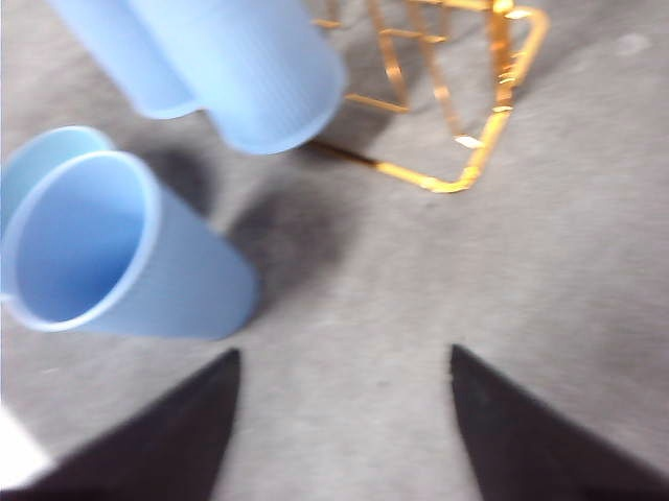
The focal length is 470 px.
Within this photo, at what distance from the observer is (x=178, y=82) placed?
28.6 centimetres

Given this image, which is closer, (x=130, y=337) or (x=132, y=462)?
(x=132, y=462)

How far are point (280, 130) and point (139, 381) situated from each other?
7.10 inches

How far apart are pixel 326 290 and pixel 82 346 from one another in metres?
0.18

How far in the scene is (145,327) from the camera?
0.22 m

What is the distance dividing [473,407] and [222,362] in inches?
2.24

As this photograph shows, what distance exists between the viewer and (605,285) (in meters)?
0.23

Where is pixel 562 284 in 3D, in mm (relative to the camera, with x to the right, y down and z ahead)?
(108, 17, 232)

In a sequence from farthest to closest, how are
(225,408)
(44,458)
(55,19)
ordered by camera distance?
1. (55,19)
2. (44,458)
3. (225,408)

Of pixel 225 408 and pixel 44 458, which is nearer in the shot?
pixel 225 408

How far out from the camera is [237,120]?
0.828 feet

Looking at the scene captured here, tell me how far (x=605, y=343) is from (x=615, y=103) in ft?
0.43

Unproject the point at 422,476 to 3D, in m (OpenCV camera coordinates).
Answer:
(0.038, 0.108, 0.224)

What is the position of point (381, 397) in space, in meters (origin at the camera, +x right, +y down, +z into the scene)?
(0.020, 0.077, 0.243)

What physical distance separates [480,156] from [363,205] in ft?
0.24

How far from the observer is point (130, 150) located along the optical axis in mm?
378

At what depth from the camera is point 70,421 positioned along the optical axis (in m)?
0.31

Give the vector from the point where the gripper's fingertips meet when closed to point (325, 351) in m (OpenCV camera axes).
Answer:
(-0.011, 0.027, 0.139)

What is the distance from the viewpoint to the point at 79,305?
235 mm

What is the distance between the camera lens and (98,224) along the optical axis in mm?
257

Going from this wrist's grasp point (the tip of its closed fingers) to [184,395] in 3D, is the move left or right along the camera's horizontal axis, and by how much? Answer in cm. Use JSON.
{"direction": "left", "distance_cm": 3.3}

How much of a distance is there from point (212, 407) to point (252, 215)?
0.22 metres

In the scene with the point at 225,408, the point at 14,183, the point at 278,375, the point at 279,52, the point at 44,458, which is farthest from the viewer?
the point at 14,183

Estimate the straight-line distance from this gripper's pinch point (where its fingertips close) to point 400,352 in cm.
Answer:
13.1

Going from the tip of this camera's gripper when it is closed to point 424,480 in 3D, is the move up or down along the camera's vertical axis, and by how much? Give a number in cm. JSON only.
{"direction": "down", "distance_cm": 8.0}

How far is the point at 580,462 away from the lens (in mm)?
71

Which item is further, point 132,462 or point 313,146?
point 313,146
